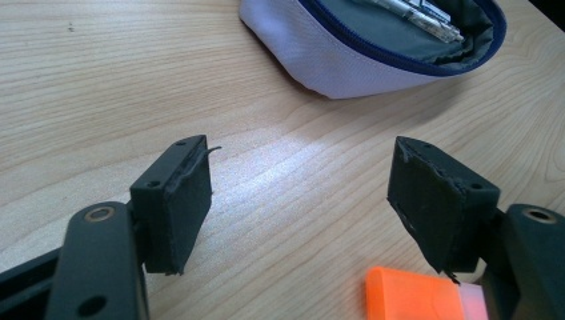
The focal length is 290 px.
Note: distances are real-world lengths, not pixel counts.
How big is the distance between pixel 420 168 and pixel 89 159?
0.403 feet

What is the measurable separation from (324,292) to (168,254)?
7.7 centimetres

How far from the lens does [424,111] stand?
213 millimetres

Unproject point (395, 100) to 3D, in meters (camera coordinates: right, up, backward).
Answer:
(0.080, 0.042, -0.206)

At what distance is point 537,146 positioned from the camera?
0.811 ft

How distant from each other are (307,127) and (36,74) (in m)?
0.129

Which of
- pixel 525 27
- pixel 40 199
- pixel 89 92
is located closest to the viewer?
pixel 40 199

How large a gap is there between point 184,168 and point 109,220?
2.2 cm

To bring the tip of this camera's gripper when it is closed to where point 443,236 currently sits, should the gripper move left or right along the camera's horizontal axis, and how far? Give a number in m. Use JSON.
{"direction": "right", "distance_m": 0.039}

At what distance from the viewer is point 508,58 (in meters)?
0.319

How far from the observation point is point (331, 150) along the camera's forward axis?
162 millimetres

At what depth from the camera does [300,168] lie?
14.9cm

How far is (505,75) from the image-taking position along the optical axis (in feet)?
0.968

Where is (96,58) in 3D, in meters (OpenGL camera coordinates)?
(-0.090, 0.050, -0.139)

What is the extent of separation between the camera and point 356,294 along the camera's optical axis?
5.01 inches

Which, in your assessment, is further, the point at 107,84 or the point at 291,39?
the point at 291,39

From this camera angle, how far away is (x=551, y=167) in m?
0.237

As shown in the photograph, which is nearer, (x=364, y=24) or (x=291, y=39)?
(x=291, y=39)

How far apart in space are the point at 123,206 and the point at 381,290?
0.329 ft

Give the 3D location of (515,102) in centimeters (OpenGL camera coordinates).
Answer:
(22.1, 5.5, -27.2)

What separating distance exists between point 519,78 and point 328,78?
271 mm

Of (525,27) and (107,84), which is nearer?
(107,84)

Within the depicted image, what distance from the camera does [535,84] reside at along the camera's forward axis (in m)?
0.310

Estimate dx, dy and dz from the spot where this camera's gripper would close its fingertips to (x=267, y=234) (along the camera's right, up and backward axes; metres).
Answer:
(-0.011, -0.037, -0.019)

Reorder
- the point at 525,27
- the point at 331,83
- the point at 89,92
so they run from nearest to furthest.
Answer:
1. the point at 89,92
2. the point at 331,83
3. the point at 525,27

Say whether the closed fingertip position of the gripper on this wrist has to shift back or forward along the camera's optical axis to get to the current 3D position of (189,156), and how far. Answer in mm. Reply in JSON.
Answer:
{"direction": "back", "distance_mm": 25}

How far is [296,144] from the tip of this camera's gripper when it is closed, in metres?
0.048
